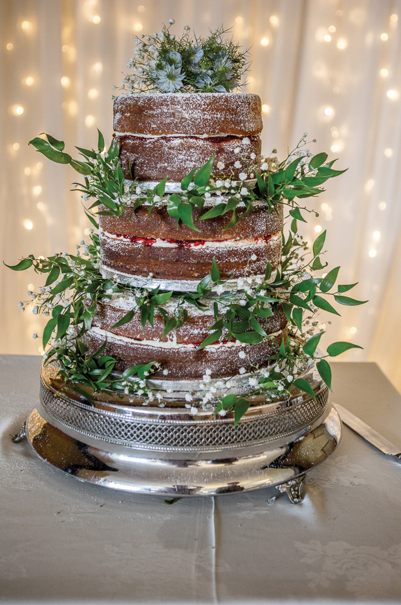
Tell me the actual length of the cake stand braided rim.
337 millimetres

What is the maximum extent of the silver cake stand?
408 millimetres

